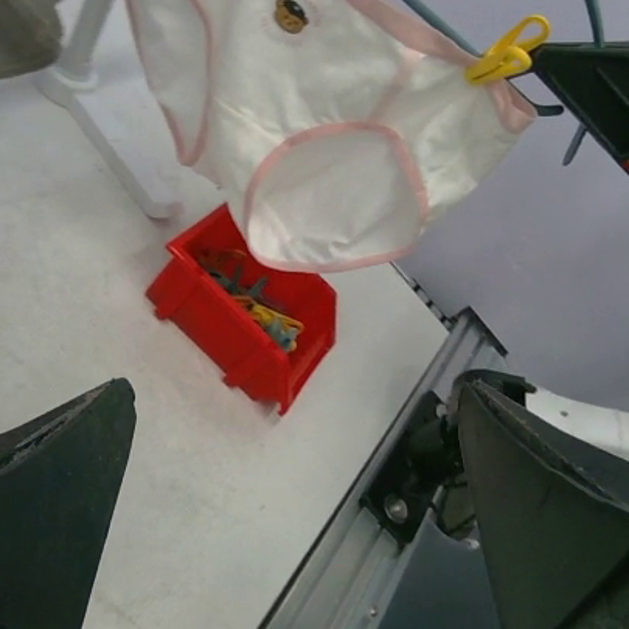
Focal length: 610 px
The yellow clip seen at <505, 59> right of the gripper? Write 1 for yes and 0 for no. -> 1
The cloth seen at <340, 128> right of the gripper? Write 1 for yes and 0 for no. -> 1
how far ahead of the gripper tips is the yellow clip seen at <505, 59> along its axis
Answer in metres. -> 0.255 metres
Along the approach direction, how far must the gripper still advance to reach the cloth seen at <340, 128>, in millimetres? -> 265 millimetres
